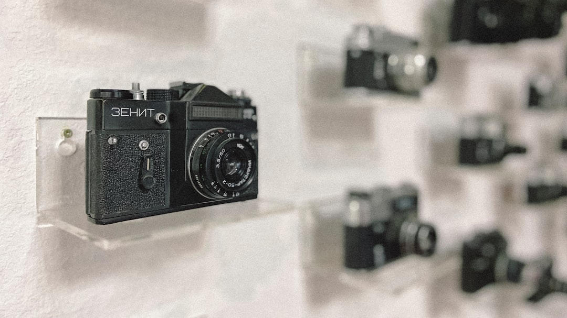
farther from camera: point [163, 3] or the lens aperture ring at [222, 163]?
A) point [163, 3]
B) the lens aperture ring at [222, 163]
A)
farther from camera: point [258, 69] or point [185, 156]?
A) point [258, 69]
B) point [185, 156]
A)
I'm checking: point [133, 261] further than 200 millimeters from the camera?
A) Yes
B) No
A)
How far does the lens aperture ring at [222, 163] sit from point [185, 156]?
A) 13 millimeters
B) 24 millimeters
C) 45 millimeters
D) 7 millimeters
B)
